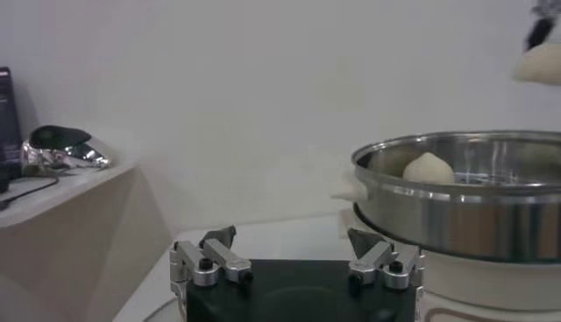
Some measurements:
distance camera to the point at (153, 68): 0.675 meters
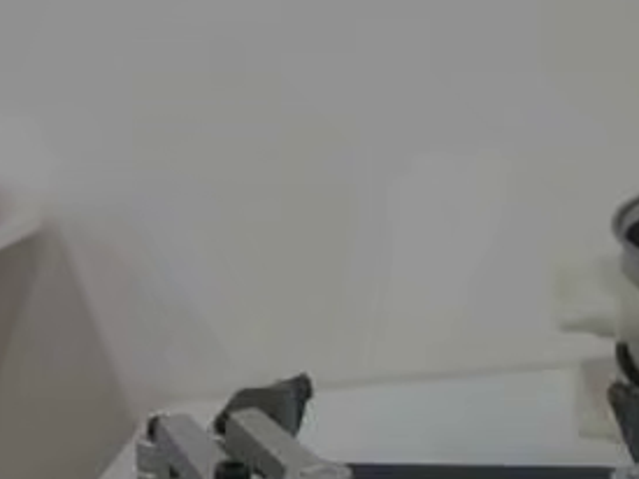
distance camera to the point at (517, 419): 0.646 meters
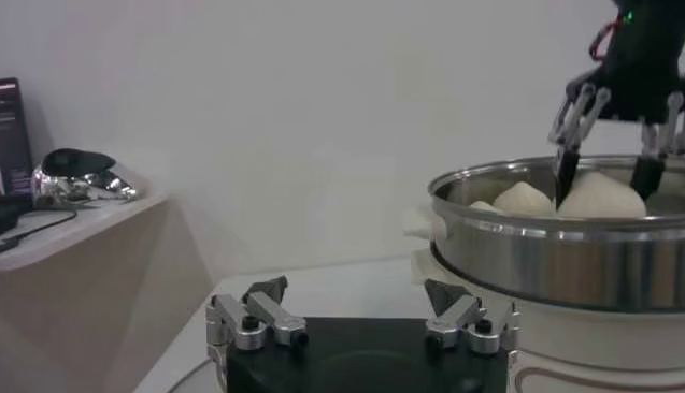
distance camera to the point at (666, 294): 0.253 meters
